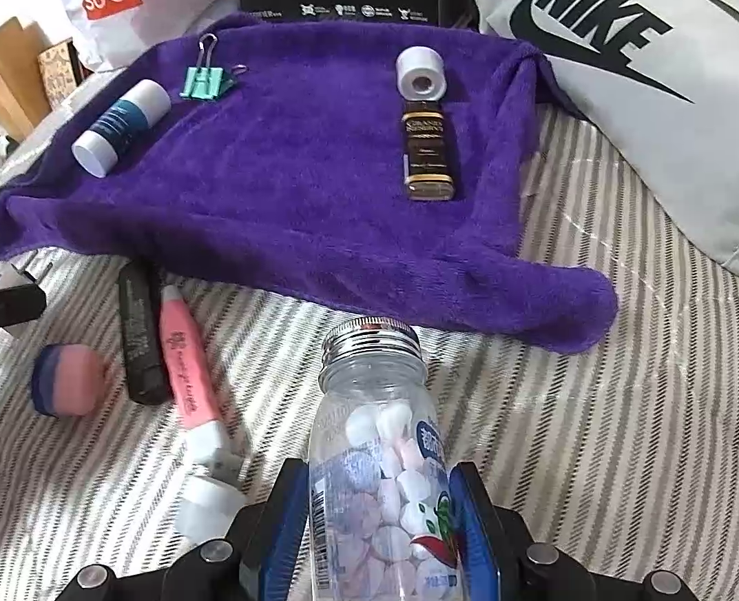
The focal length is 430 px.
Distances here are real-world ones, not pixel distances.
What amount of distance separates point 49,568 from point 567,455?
0.768 ft

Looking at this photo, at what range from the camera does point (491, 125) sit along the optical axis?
0.710 ft

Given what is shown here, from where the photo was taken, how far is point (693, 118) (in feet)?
0.475

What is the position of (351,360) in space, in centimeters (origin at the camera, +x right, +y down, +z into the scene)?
(-0.5, 1.7, 11.6)

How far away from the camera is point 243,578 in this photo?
6.4cm

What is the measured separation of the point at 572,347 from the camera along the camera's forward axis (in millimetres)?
152

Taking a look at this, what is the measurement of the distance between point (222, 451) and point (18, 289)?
137 mm

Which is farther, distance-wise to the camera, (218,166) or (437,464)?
(218,166)

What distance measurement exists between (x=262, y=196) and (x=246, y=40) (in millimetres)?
186

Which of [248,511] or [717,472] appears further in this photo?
[717,472]

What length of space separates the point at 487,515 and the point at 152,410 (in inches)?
5.72

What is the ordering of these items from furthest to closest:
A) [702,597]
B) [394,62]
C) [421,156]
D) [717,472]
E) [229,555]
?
[394,62] → [421,156] → [717,472] → [702,597] → [229,555]

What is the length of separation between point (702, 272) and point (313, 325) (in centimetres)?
20.0

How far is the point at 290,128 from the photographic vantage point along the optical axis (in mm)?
246

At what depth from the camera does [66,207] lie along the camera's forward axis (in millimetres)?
195

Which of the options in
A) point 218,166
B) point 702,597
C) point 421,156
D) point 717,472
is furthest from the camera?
point 218,166

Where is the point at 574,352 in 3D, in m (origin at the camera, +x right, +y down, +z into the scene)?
(0.081, 0.019, 0.153)

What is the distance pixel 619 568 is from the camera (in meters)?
0.110

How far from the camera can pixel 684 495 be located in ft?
0.394

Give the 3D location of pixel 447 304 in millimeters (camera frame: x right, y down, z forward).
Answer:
(26, 1, 143)

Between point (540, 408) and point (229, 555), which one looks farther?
point (540, 408)

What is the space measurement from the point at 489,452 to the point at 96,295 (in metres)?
0.215

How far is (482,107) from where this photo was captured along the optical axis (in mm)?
232
